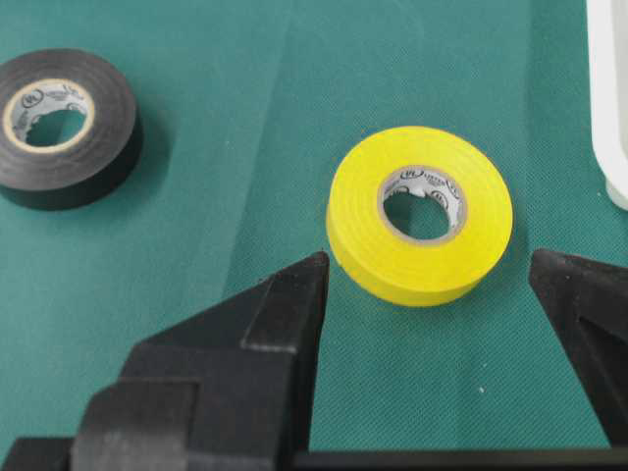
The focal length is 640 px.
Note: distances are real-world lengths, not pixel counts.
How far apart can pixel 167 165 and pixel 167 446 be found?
22.0 cm

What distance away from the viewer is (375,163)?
0.267 m

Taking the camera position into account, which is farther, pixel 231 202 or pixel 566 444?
pixel 231 202

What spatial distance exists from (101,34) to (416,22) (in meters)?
0.157

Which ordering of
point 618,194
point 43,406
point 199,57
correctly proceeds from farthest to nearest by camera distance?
1. point 199,57
2. point 618,194
3. point 43,406

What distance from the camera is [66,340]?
0.810 ft

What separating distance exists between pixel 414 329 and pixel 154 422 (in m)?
0.190

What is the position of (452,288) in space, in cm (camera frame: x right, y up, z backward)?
(5.5, -1.7, -24.6)

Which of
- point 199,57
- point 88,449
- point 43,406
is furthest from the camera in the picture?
point 199,57

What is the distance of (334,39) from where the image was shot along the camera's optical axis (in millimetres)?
316

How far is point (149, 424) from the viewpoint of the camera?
7.7 cm

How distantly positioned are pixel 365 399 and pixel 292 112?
5.33 inches

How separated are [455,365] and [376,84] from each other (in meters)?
0.139

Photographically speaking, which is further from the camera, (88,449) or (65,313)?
(65,313)

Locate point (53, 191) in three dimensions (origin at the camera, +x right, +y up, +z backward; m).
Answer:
(-0.103, 0.021, -0.254)

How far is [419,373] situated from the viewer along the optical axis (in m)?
0.250

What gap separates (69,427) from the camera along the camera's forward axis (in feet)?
0.767

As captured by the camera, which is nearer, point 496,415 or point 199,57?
point 496,415

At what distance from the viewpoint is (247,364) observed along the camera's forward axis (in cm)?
8.8

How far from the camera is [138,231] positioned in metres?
0.268

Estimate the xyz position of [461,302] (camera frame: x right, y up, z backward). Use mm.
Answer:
(63, -24, -263)

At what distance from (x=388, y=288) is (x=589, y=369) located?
10.9 centimetres

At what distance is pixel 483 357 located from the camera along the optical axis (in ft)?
0.833
